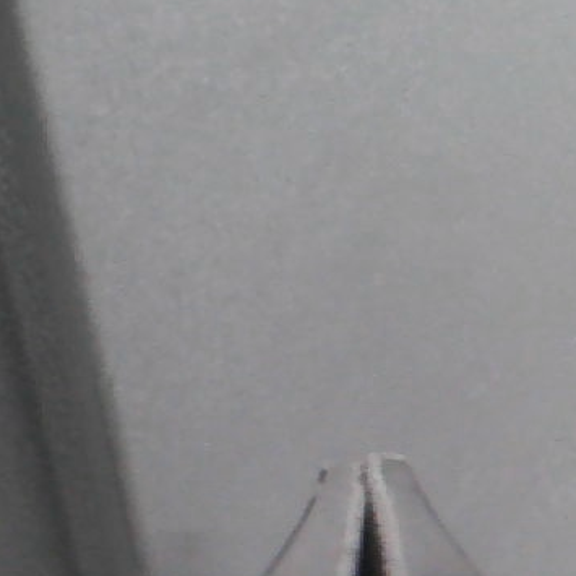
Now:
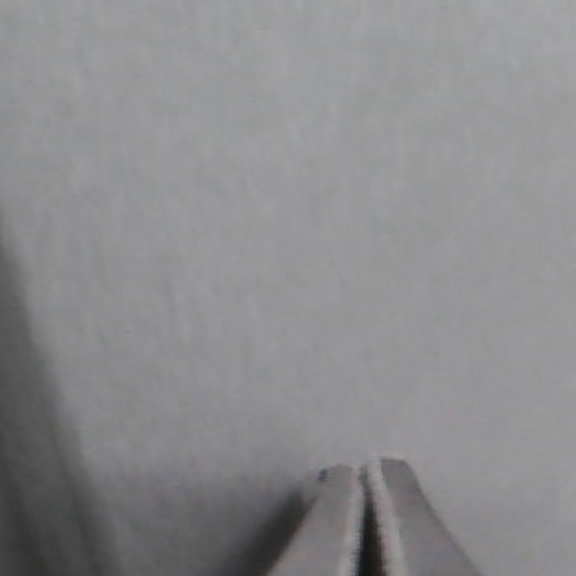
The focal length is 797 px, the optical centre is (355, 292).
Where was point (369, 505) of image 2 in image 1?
on the gripper
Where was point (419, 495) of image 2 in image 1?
on the gripper
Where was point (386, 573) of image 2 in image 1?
on the gripper
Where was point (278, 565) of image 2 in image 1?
on the gripper
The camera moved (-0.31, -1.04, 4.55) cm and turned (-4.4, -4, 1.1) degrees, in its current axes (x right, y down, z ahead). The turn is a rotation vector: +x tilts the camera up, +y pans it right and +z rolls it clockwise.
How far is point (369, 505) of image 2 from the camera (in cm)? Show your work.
Same point in image 1: it moves with the camera, so can't triangulate
Depth ≈ 9.9 cm
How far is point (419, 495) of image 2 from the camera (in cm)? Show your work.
Same point in image 1: it moves with the camera, so can't triangulate
Depth ≈ 10.0 cm
